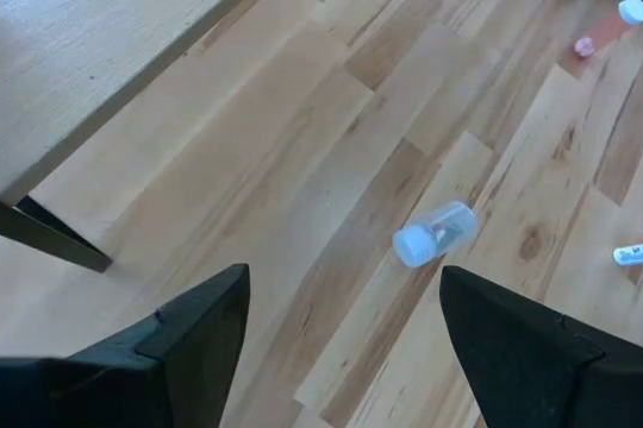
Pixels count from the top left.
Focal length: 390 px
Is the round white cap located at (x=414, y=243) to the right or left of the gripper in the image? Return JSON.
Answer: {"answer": "right"}
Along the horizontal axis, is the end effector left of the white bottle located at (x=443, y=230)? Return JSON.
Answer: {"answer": true}
